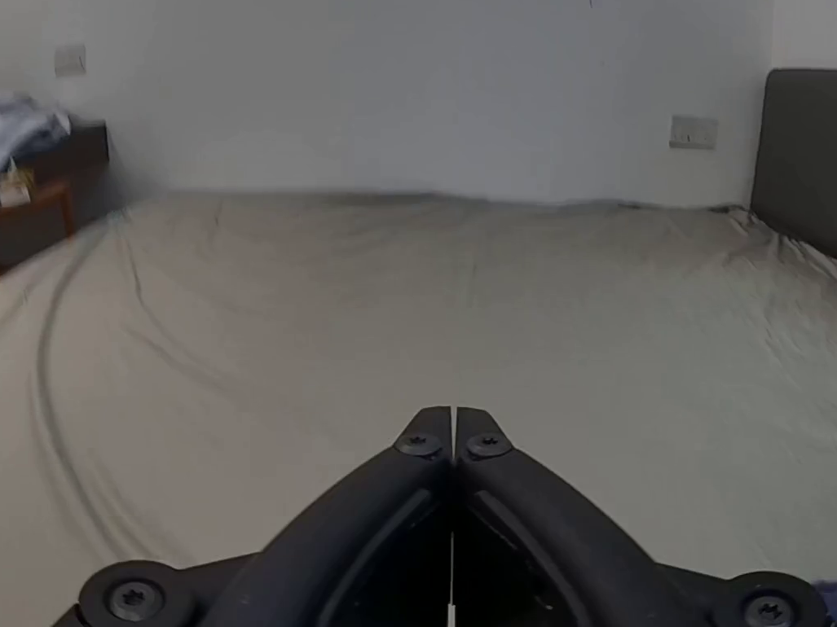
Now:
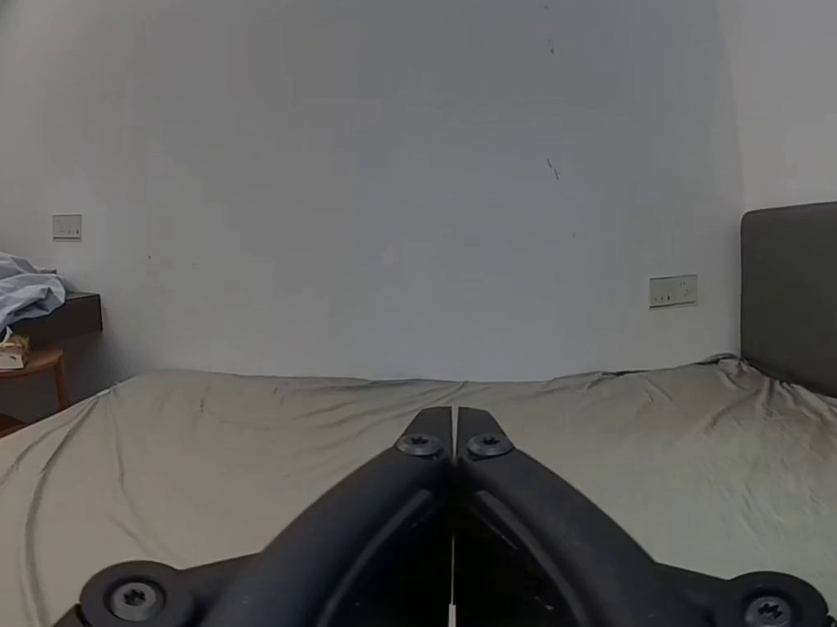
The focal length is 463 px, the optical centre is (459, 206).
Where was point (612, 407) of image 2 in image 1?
[630, 234]
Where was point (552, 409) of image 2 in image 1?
[571, 229]
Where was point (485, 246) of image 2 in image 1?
[511, 64]
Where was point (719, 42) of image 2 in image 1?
out of view
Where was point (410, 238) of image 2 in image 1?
[435, 51]
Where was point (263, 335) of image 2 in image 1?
[278, 151]
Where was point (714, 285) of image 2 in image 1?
[732, 134]
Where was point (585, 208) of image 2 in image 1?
[614, 37]
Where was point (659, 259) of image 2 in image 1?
[682, 99]
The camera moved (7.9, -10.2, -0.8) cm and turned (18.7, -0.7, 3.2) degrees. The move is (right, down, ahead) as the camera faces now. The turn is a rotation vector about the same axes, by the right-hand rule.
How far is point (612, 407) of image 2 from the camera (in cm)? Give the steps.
Same point in image 1: (630, 234)
Lens distortion: too large to triangulate
Depth by eye ≈ 107.0 cm
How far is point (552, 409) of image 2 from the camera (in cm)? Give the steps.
Same point in image 1: (571, 229)
Lens distortion: too large to triangulate
Depth by eye ≈ 109.8 cm
